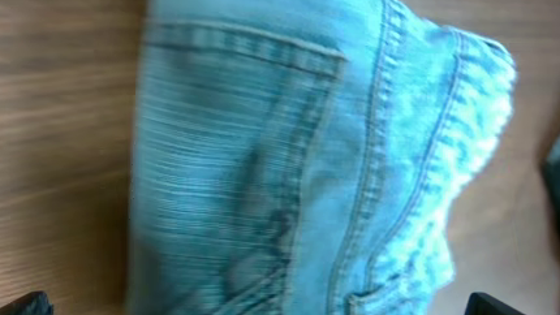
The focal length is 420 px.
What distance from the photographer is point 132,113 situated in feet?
0.57

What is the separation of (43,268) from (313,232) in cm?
10.8

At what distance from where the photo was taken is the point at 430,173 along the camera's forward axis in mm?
192

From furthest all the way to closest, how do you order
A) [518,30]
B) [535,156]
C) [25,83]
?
[535,156], [518,30], [25,83]

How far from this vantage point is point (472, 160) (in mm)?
200

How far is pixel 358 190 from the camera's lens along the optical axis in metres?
0.17

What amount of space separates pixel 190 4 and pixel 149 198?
0.07 m

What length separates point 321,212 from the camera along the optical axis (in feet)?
0.55

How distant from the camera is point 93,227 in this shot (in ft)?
0.56

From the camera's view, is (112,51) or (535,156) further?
(535,156)

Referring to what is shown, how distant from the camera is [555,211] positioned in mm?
426

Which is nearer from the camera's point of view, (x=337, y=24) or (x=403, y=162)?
(x=337, y=24)

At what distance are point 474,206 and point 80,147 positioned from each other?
0.29 m

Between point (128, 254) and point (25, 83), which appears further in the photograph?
point (128, 254)

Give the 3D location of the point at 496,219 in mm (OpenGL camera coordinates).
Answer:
(183, -52, -363)

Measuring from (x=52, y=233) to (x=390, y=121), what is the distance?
0.465 feet

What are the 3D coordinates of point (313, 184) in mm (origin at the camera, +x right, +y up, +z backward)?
(12, -10, -162)

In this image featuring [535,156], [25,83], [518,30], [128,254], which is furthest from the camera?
[535,156]

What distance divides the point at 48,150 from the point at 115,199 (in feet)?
0.11

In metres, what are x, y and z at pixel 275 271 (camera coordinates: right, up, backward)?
(-0.002, -0.044, -0.161)

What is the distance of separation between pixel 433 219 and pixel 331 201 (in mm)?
79

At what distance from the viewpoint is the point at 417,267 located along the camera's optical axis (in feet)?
0.82

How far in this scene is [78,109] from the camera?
0.529ft
